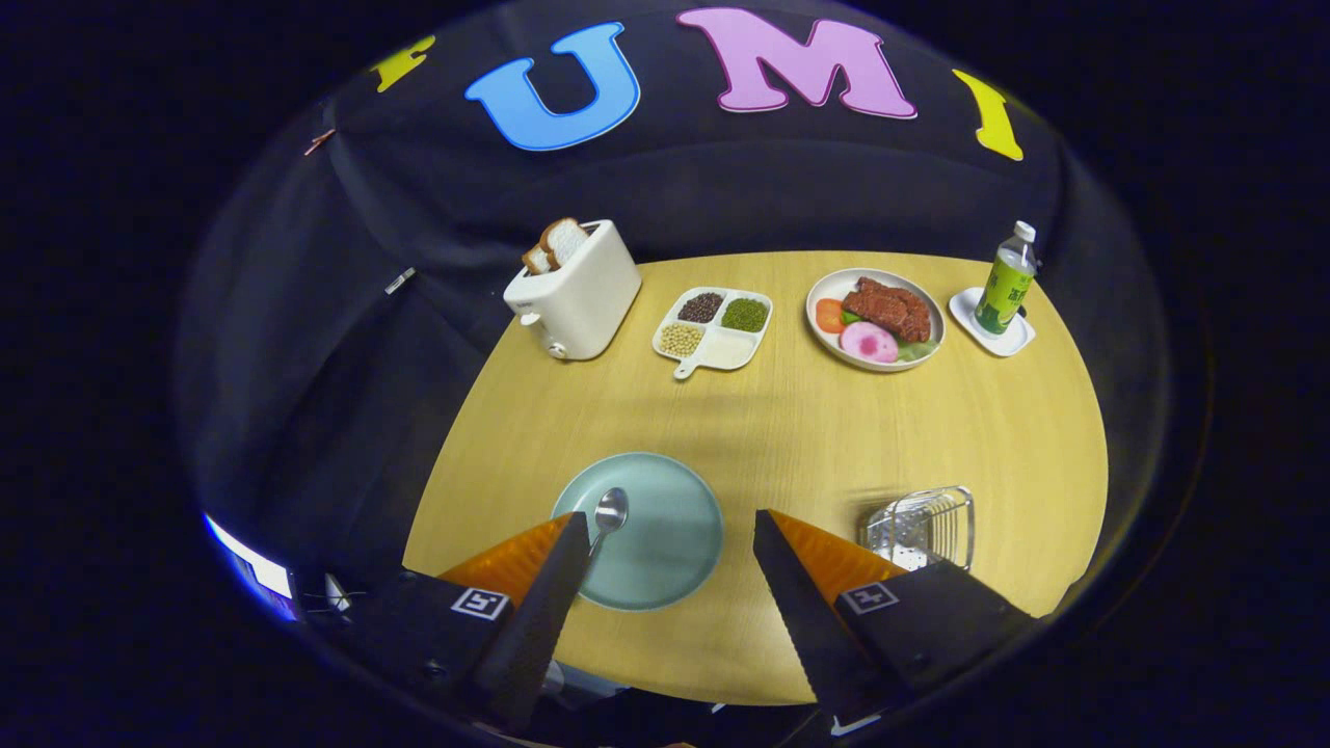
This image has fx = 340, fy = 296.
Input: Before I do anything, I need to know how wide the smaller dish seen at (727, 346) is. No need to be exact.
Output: approx. 166 mm
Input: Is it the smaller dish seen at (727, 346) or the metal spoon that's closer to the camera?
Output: the metal spoon
